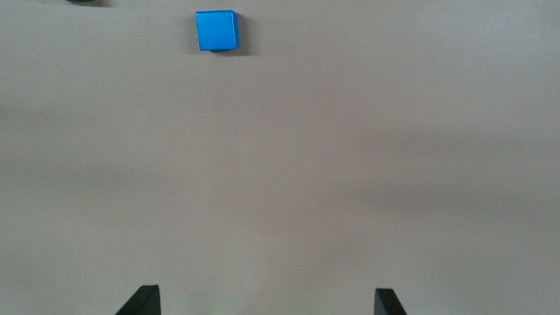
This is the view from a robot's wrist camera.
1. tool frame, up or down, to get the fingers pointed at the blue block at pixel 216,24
up
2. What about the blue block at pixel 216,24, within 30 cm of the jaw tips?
no
